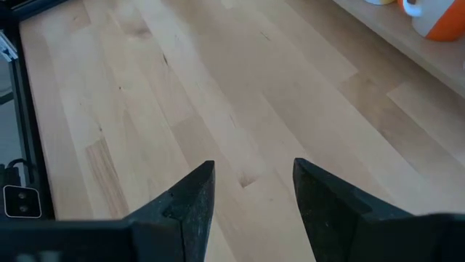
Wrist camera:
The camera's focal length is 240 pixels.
Q: Which side edge of the image is the mug located at 438,14 close to, right or left?
A: right
Q: If the image gets a direction arrow showing which way the mug located at 438,14 must move to reach the gripper, does it point left or right?
A: left
